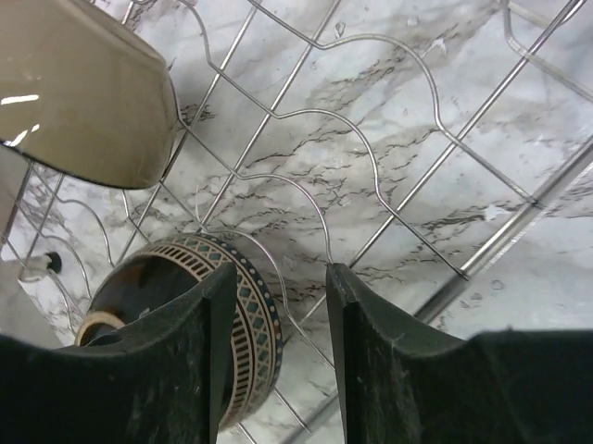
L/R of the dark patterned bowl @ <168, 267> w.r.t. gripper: Left
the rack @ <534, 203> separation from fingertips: 12.6cm
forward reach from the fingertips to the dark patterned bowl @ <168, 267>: 1.4cm
